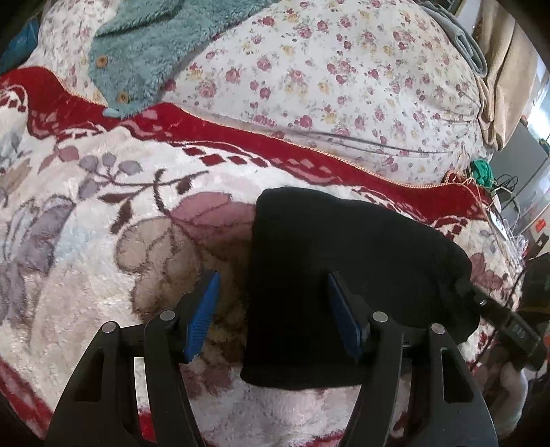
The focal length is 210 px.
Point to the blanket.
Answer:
(86, 241)

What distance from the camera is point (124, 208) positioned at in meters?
0.151

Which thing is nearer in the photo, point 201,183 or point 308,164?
point 201,183

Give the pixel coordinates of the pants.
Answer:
(344, 275)

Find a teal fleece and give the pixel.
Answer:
(137, 51)

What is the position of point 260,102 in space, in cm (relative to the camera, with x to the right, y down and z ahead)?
(-2.0, -21.7, 33.3)

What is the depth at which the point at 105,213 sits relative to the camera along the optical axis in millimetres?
140

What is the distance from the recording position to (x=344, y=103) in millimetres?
352

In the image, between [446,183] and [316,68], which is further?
[446,183]

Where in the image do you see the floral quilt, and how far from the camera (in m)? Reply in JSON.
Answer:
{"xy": [344, 69], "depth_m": 0.333}

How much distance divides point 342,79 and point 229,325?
451 mm

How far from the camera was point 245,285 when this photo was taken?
0.151 m

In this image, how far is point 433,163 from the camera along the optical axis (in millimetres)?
436

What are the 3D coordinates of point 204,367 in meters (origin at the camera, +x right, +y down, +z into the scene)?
(-0.042, 0.089, 0.106)

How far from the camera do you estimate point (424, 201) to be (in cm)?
44.6

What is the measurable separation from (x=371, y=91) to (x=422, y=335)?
1.556 feet

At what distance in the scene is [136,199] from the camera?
0.161m

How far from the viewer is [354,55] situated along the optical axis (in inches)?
12.65

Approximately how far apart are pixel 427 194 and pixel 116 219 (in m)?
0.634

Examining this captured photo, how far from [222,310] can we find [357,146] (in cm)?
40.2

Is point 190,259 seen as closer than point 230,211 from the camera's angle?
Yes
